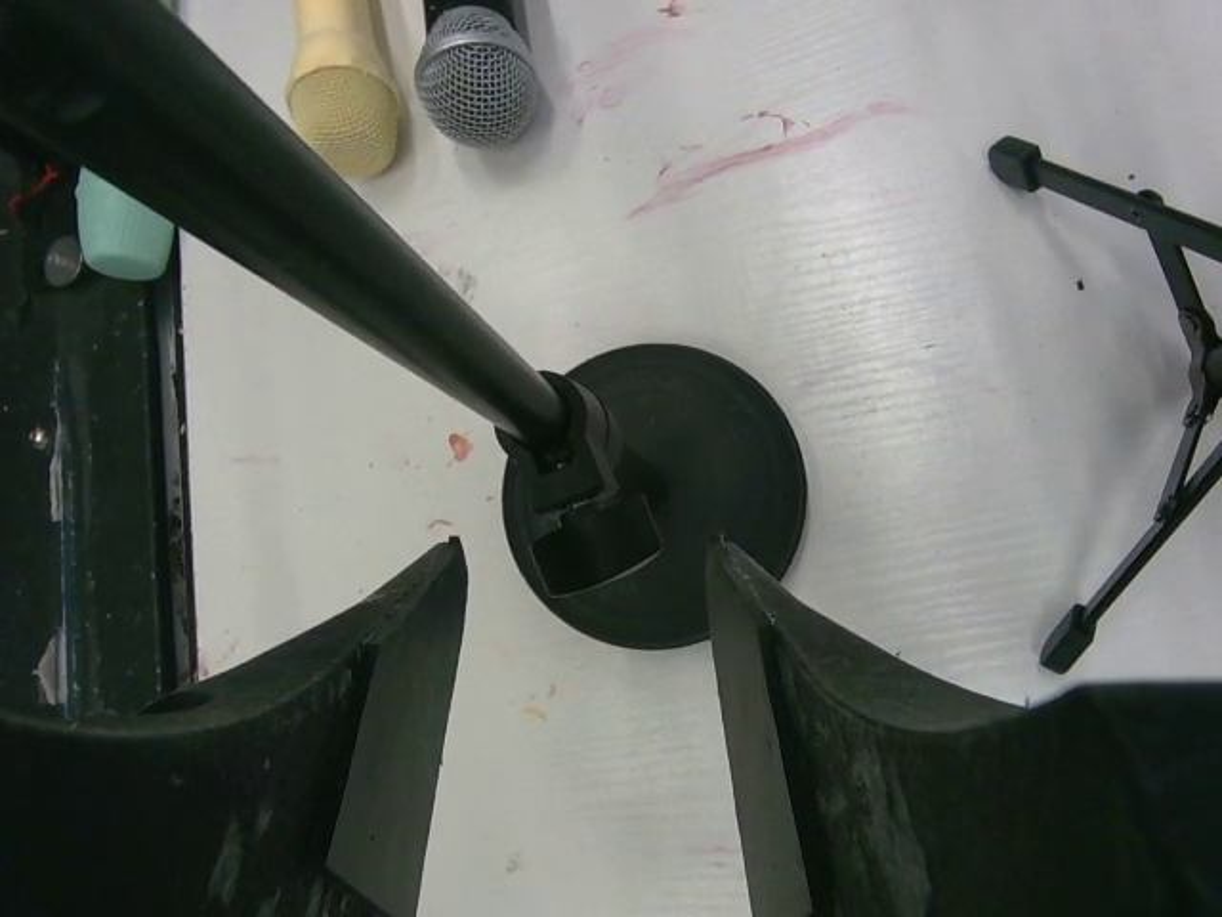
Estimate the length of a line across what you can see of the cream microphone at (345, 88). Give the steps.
Actual size ≈ 4.4 cm
Edges: (289, 88), (394, 88)
Apparent size = 394 − 289 = 105 px
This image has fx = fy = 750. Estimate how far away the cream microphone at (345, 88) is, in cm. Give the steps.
Depth = focal length × actual size ÷ apparent size = 750 × 4.4 ÷ 105 = 31.4 cm
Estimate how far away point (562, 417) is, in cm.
14.4
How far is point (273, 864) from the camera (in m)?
0.067
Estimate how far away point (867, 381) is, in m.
0.277
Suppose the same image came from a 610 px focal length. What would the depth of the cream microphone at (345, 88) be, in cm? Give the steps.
Depth = focal length × actual size ÷ apparent size = 610 × 4.4 ÷ 105 = 25.6 cm
